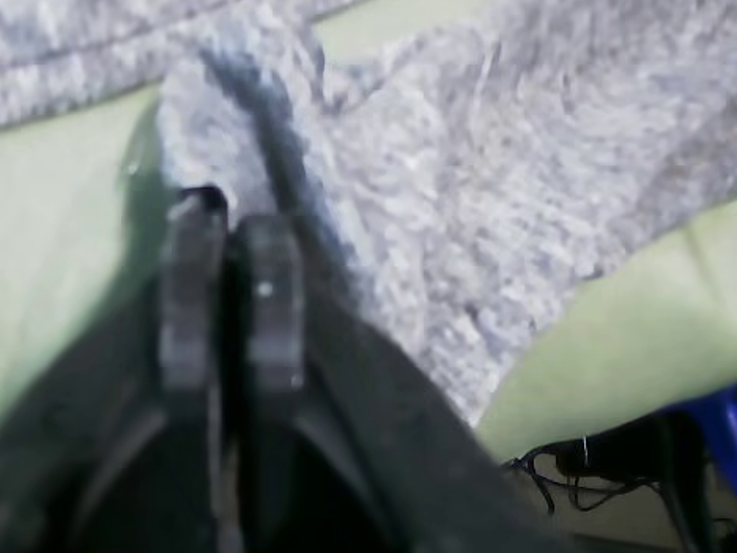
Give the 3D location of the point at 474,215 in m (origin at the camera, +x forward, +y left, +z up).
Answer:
(0.166, -0.019, 0.011)

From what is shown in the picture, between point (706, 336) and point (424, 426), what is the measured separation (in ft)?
0.446

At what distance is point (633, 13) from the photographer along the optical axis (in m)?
0.195

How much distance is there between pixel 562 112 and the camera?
0.603ft

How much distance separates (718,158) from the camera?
20.1 cm

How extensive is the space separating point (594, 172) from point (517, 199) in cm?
1.7

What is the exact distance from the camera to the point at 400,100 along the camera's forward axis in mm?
154

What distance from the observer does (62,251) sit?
125mm

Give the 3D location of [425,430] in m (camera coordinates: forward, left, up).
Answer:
(0.079, -0.005, -0.014)

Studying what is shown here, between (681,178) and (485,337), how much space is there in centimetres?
6.3

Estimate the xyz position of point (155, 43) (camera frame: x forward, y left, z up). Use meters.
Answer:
(0.136, 0.034, 0.037)

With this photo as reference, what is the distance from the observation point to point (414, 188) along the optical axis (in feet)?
0.490

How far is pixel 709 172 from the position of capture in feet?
0.649

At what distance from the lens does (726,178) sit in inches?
7.91

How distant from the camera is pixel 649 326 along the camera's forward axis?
0.191 m
